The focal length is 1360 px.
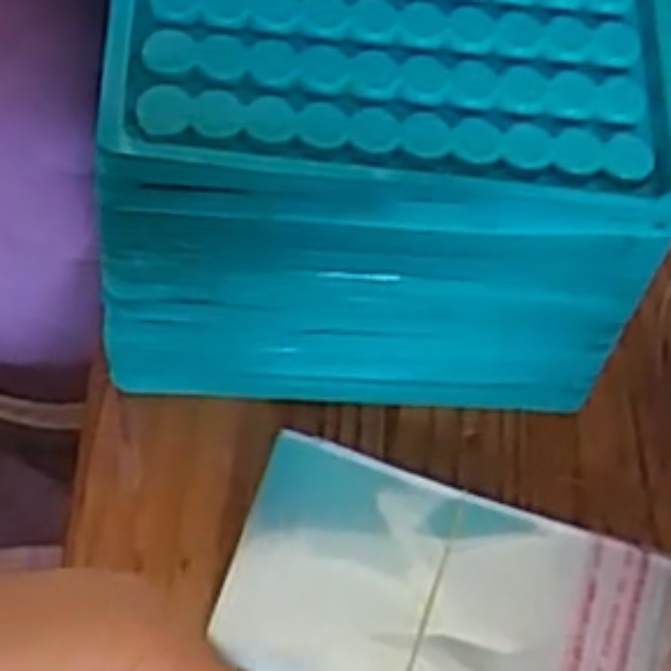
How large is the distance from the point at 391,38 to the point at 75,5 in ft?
0.31

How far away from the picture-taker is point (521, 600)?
355 mm

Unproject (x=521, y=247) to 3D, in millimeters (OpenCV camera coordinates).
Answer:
(42, -20, 310)

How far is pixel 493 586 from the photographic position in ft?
1.17

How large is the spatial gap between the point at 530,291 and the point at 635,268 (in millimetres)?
25

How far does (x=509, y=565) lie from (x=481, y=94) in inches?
4.96

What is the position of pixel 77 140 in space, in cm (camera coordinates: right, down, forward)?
(-7.4, -5.6, 38.8)

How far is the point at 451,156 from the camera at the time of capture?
0.30 metres

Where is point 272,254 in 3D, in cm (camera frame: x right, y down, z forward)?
(-1.4, -1.9, 31.3)

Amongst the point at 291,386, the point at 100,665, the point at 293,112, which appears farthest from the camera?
the point at 291,386

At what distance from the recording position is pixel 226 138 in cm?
28.9

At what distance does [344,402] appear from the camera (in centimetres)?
37.8

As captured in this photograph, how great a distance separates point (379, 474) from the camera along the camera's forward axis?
366 mm

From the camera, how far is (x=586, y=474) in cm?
38.0

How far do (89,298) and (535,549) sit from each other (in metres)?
0.17

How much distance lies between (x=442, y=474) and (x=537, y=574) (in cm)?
3.5

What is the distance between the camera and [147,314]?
33.8cm

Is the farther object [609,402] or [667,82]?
[609,402]

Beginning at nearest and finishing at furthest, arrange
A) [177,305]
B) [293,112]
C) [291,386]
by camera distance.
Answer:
[293,112], [177,305], [291,386]

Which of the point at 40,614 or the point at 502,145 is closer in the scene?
the point at 40,614

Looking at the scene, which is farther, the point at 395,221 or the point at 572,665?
the point at 572,665

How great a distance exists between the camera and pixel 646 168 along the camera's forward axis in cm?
30.2
